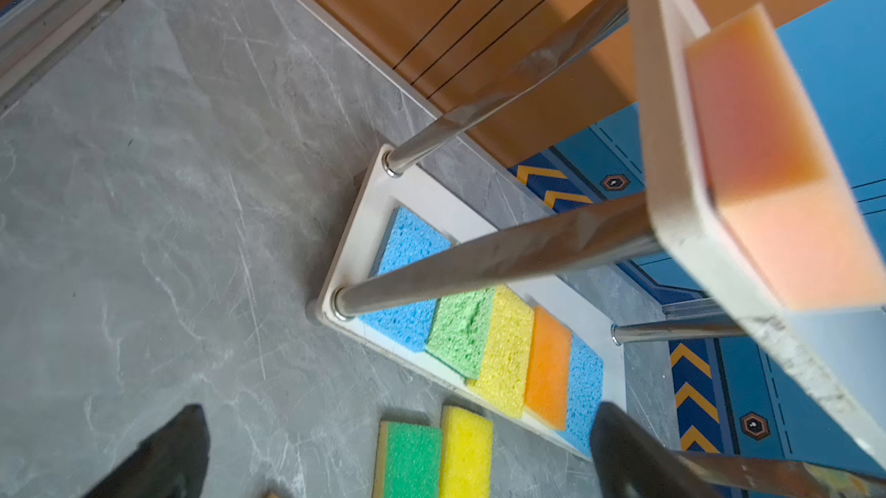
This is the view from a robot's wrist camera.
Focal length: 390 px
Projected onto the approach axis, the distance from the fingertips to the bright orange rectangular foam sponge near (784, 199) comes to two inches.
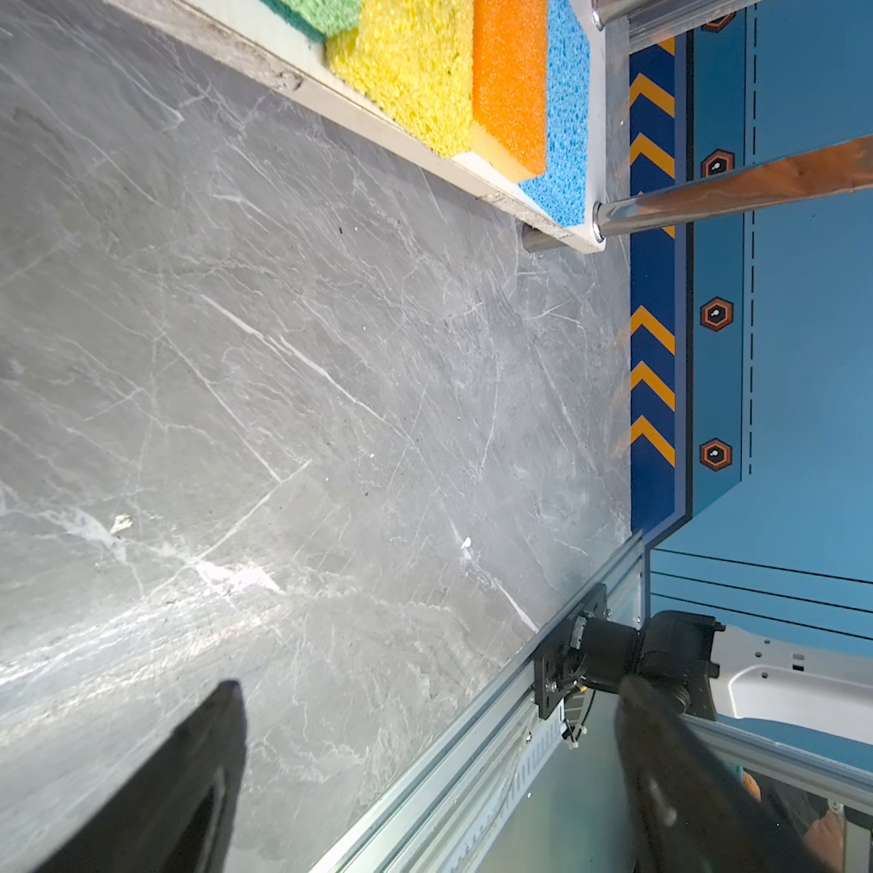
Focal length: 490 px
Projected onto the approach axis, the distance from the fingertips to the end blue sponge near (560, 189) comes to eleven inches.
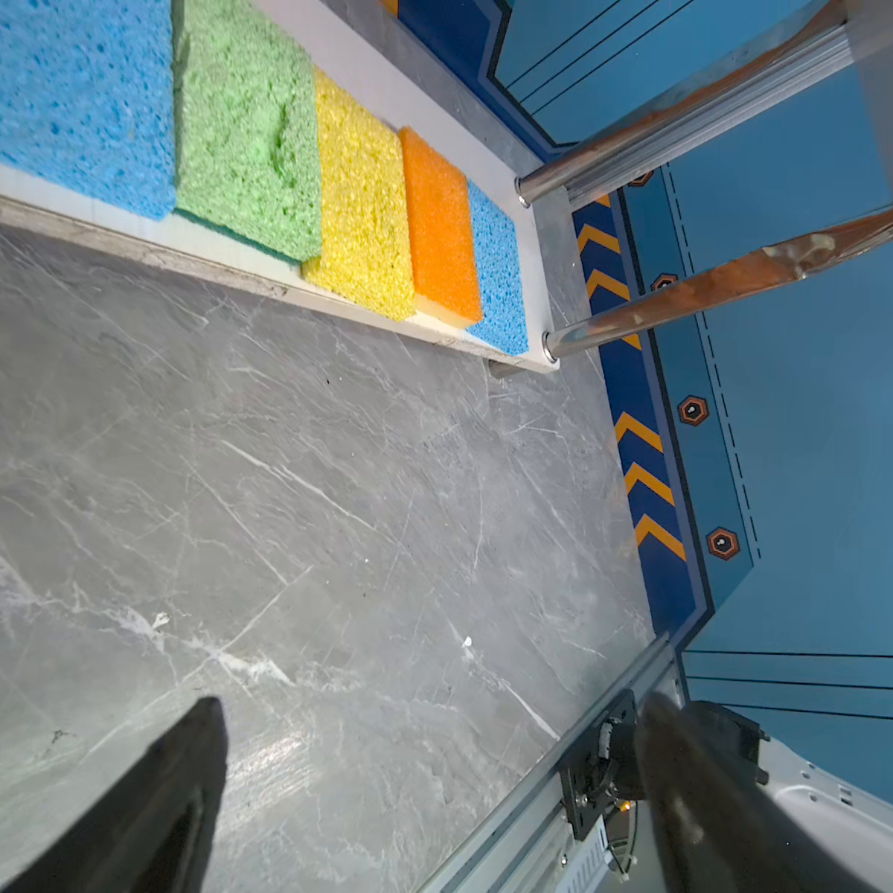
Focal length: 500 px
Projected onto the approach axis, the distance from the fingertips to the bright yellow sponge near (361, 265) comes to nine inches.
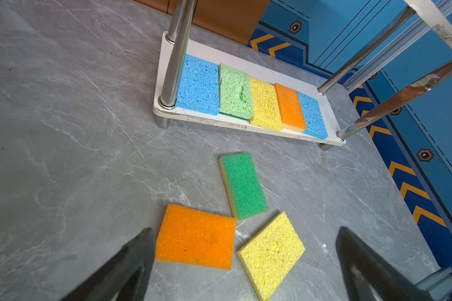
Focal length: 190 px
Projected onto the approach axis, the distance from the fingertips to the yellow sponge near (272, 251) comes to six inches.
